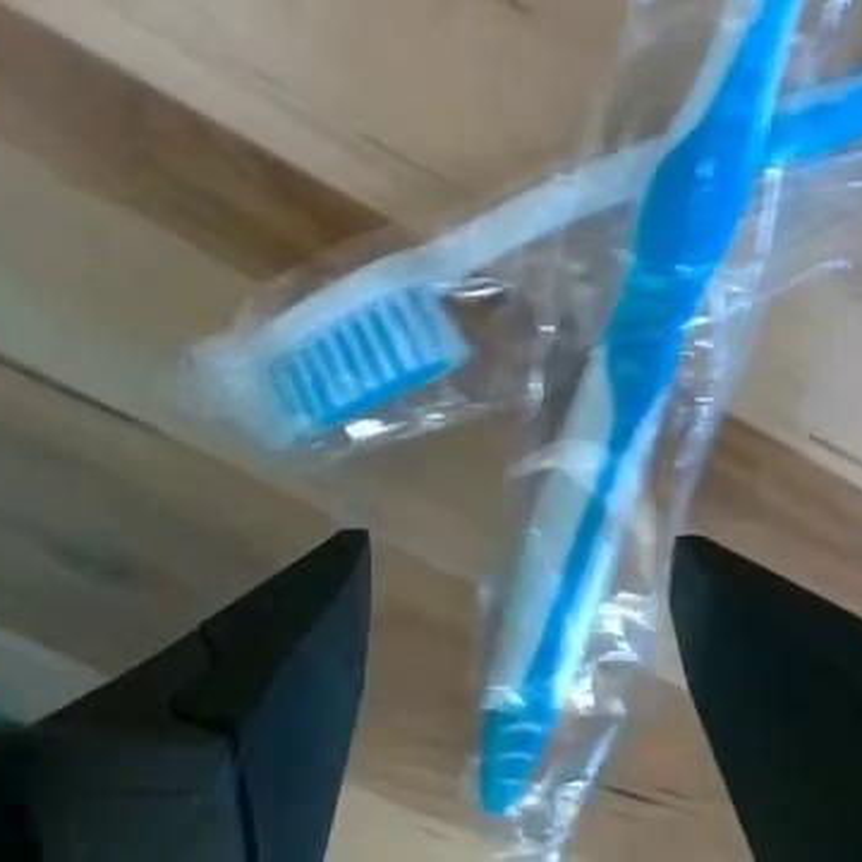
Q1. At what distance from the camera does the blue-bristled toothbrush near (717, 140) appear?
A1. ~98mm

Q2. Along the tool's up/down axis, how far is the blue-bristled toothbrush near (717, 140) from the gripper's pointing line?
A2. up 57mm

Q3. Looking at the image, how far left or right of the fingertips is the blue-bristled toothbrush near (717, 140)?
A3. right 22mm

